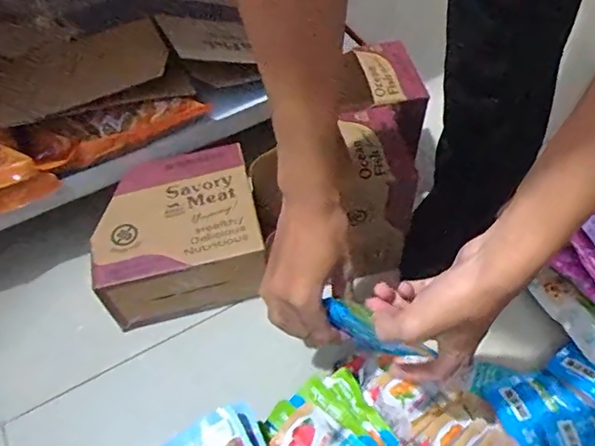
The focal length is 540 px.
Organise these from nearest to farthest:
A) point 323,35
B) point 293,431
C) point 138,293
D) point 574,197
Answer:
1. point 574,197
2. point 323,35
3. point 293,431
4. point 138,293

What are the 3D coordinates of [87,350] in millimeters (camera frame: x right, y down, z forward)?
(-312, 190, 818)

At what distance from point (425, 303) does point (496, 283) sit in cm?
5.4

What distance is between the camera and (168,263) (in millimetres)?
555

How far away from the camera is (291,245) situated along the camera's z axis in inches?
17.22

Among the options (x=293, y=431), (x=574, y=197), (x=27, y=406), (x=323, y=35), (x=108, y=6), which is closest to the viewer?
(x=574, y=197)

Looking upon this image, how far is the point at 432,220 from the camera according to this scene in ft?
2.177

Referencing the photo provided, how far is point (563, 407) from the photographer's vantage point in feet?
1.670

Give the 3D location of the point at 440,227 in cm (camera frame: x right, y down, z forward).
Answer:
(17.8, 0.5, 66.6)

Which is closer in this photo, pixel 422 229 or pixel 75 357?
pixel 422 229

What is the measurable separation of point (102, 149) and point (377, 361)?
0.378 m

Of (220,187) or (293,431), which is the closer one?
(293,431)

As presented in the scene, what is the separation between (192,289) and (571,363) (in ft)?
1.314

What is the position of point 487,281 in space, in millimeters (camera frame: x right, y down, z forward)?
(119, 37, 332)

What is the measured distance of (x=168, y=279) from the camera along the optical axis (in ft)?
1.844

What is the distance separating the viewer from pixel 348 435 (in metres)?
0.479

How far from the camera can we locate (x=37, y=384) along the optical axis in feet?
2.575

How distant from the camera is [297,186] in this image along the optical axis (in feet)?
1.381

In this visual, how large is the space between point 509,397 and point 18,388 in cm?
64.3

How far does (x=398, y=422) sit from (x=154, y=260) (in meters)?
0.292

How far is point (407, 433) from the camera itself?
20.47 inches

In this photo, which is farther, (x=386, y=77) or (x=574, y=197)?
(x=386, y=77)

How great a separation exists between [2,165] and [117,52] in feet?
0.574
